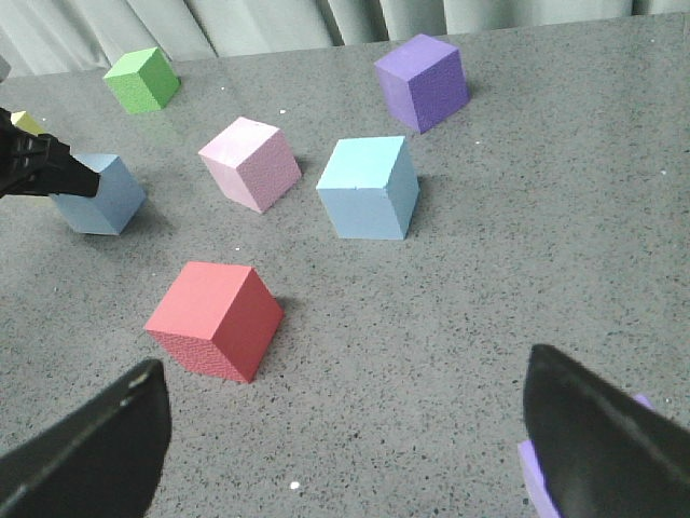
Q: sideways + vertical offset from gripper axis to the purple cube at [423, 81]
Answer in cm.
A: Go 7 cm to the right and 4 cm up.
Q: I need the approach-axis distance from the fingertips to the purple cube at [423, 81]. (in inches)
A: Roughly 16 in ahead of the tips.
